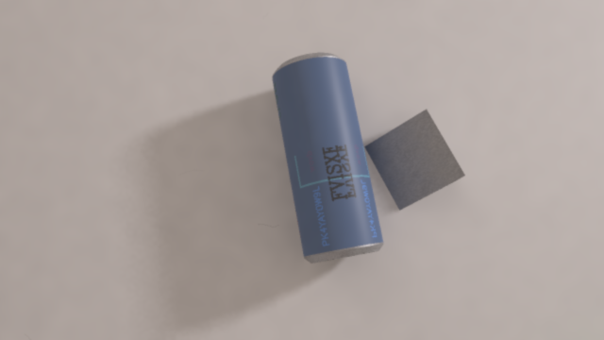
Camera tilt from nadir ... 11 degrees
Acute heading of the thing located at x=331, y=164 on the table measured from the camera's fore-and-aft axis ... 9 degrees
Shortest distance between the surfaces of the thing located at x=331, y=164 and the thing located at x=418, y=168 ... 1.5 centimeters
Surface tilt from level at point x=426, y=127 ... 28 degrees
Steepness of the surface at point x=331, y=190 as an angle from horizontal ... 5 degrees
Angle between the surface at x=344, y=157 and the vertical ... 67 degrees
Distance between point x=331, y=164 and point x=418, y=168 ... 7.5 centimeters
